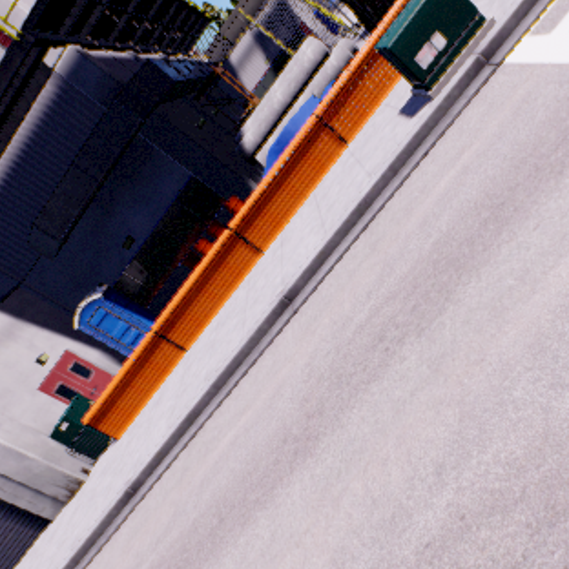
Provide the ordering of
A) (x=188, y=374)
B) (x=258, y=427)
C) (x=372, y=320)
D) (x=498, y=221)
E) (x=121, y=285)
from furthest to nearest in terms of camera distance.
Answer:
(x=121, y=285)
(x=188, y=374)
(x=258, y=427)
(x=372, y=320)
(x=498, y=221)

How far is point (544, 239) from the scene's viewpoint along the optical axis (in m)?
4.79

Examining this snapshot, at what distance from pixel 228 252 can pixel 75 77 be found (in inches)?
394

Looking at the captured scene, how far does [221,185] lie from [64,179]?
4.96m

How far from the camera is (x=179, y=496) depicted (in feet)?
30.7

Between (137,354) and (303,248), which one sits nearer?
(303,248)

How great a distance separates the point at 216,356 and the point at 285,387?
417 cm

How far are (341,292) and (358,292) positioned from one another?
0.64m

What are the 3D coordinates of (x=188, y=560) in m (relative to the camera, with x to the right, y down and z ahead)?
(-1.18, 3.52, 7.34)

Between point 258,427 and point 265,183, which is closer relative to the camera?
point 258,427

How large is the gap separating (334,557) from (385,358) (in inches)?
85.5

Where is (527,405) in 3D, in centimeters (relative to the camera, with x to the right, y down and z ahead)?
(166, 82, 368)

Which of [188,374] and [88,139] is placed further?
[88,139]

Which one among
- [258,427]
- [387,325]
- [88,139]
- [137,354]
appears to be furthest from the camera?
[88,139]

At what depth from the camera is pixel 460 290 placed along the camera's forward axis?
5529mm

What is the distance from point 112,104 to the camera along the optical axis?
20261mm

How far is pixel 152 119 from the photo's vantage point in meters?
21.5

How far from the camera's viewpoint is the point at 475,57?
9.14m

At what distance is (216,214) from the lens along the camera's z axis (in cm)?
2285

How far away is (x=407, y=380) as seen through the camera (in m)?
5.34

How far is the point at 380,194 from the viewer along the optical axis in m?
9.82

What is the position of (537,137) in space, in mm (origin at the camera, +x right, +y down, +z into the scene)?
(2750, -1577, 6165)

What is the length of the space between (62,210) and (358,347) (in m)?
16.8
